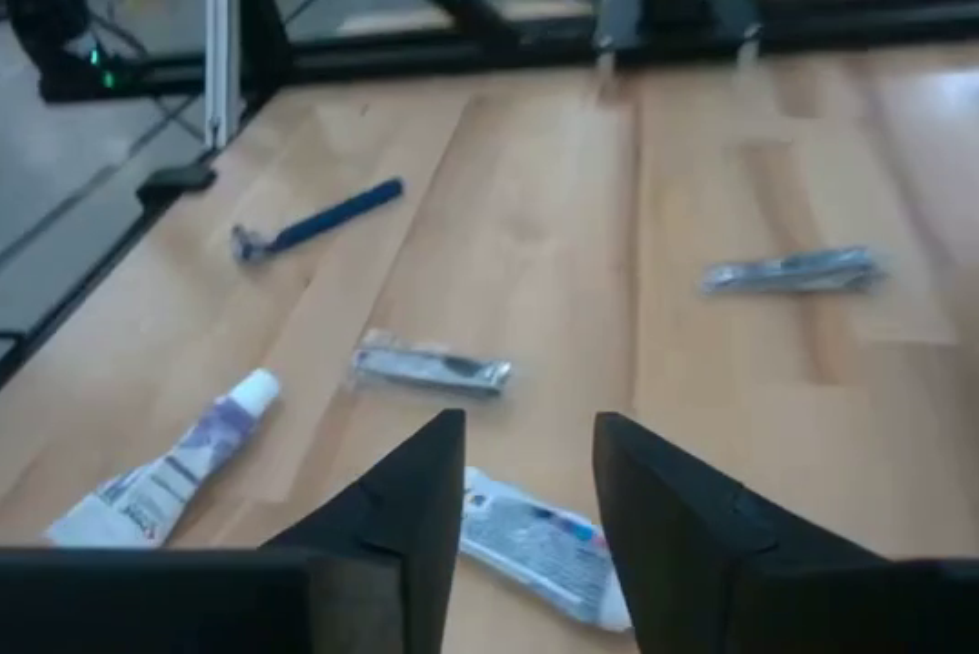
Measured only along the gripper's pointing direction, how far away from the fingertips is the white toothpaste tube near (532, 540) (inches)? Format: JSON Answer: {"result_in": 3}
